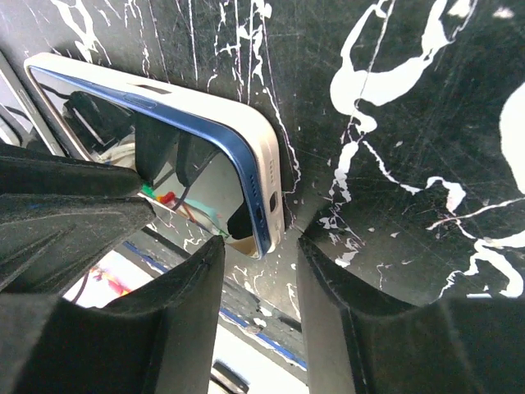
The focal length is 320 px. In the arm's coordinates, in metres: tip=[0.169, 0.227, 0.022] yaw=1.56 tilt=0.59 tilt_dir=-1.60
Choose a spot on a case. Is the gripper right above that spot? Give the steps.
Case: at (267, 160)
Where the gripper would land: (259, 243)
Offset right in the image ≈ 0.002 m
Offset up in the image ≈ 0.051 m
Image right, in the arm's axes = (cos(yaw), sin(yaw)) = (cos(1.56), sin(1.56)) = (0.011, 1.000)
Image up, in the arm's axes = (-sin(yaw), cos(yaw)) = (-1.000, 0.011)
Move = offset right × image right + offset up × image up = 0.002 × (0.011, 1.000) + 0.051 × (-1.000, 0.011) = (-0.051, 0.003) m
Target = tip + move = (0.169, 0.227) + (-0.051, 0.003) = (0.118, 0.230) m
Distance to move = √((-0.051)² + 0.003²) = 0.051 m
Lined up (within 0.02 m)? 0.051 ≥ 0.02, so no
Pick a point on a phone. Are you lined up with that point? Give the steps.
Phone: at (176, 156)
Where the gripper would land: (259, 243)
Offset right in the image ≈ -0.040 m
Offset up in the image ≈ 0.036 m
Image right, in the arm's axes = (cos(yaw), sin(yaw)) = (cos(1.56), sin(1.56)) = (0.011, 1.000)
Image up, in the arm's axes = (-sin(yaw), cos(yaw)) = (-1.000, 0.011)
Move = offset right × image right + offset up × image up = -0.040 × (0.011, 1.000) + 0.036 × (-1.000, 0.011) = (-0.036, -0.040) m
Target = tip + move = (0.169, 0.227) + (-0.036, -0.040) = (0.133, 0.187) m
Distance to move = √((-0.036)² + (-0.040)²) = 0.054 m
Lined up (within 0.02 m)? 0.054 ≥ 0.02, so no
